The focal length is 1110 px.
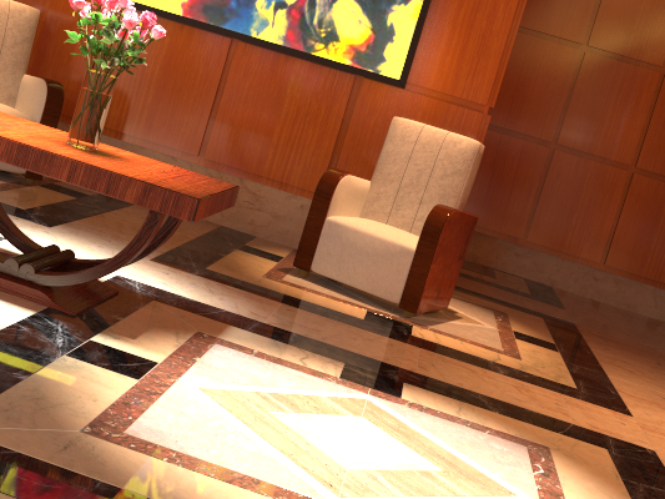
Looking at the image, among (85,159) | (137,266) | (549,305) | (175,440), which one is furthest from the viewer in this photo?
(549,305)

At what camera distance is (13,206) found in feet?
17.8

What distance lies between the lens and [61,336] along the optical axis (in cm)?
358

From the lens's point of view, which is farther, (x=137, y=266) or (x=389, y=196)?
(x=389, y=196)

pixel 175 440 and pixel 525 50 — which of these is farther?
pixel 525 50

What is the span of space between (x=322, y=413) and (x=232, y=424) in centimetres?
45

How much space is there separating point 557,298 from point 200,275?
3803 millimetres

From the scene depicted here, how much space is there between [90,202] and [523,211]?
3.85 metres

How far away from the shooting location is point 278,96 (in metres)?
6.67

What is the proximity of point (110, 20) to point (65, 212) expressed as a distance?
1.96 meters

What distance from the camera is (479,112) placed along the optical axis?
6564mm

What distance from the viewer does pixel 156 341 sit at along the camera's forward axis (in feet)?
12.7

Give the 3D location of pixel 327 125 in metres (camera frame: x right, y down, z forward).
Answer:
(-0.03, -0.75, 6.66)

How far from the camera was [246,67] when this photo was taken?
6673 millimetres

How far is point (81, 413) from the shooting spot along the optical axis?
2.96 meters

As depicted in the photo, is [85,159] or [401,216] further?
[401,216]

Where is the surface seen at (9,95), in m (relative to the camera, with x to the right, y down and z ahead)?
(-1.89, -0.90, 6.35)

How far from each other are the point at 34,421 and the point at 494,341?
3386mm

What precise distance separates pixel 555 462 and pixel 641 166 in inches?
204

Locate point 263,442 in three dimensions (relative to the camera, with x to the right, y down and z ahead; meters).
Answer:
(-0.20, 0.54, 3.19)

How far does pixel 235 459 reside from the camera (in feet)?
9.79

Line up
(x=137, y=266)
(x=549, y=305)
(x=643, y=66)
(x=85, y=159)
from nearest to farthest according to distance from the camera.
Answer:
1. (x=85, y=159)
2. (x=137, y=266)
3. (x=549, y=305)
4. (x=643, y=66)

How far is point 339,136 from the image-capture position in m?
6.68
